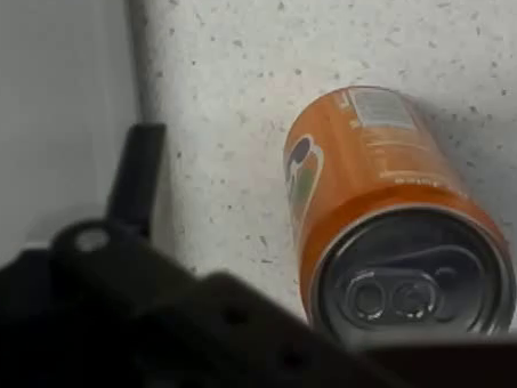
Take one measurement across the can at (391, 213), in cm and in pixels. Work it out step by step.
True span ≈ 5.0 cm
Endpoints: (292, 226), (476, 202)
Span in the image = √((476 − 292)² + (226 − 202)²) = 186 px
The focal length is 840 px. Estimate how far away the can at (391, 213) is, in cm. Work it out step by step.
Distance from the camera = focal length × true span ÷ span in the image = 840 × 5.0 ÷ 186 = 22.6 cm
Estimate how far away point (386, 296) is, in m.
0.222
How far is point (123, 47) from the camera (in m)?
0.302
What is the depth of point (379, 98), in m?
0.289
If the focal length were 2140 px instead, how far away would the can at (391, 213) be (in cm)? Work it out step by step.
Distance from the camera = focal length × true span ÷ span in the image = 2140 × 5.0 ÷ 186 = 57.5 cm
